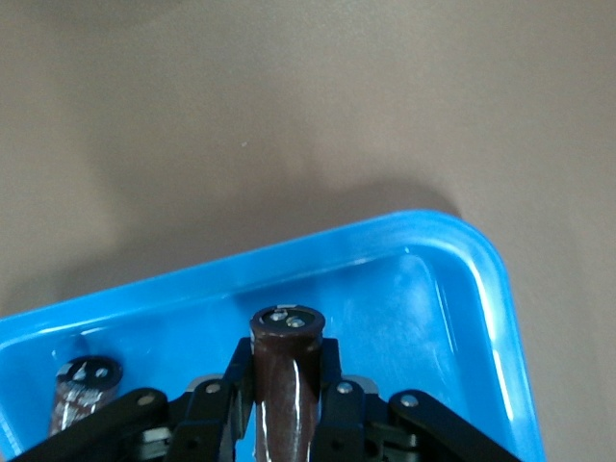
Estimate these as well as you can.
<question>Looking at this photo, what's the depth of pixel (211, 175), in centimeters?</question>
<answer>17.9</answer>
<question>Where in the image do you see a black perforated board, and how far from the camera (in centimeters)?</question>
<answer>No black perforated board in view.</answer>
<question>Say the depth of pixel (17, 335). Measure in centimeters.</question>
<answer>17.0</answer>
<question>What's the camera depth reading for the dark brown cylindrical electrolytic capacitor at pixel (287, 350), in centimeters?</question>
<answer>13.4</answer>
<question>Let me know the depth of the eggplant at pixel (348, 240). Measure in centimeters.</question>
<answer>Not visible.</answer>
